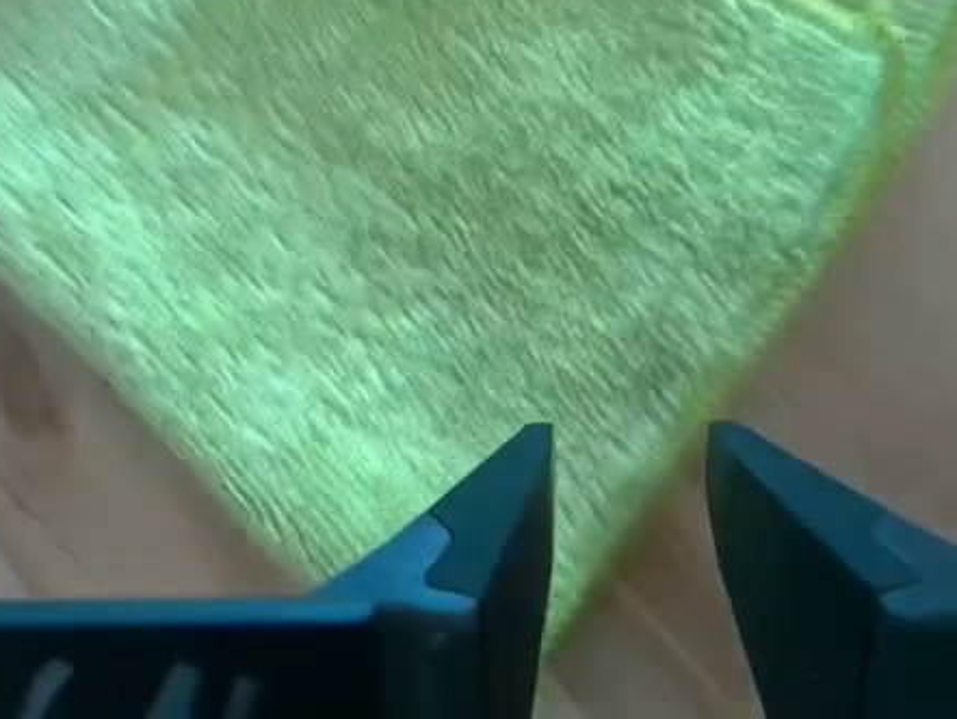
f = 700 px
TCP correction for the lime green towel at [416, 191] (millimeters): 42 to the left, then 32 up
